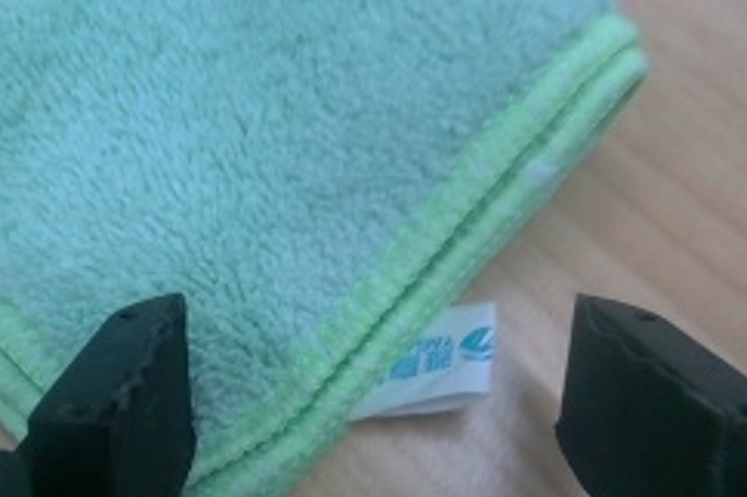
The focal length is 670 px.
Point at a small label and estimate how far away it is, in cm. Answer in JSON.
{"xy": [436, 365], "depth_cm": 11.5}
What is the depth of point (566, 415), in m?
0.096
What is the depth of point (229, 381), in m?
0.107
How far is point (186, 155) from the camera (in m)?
0.113
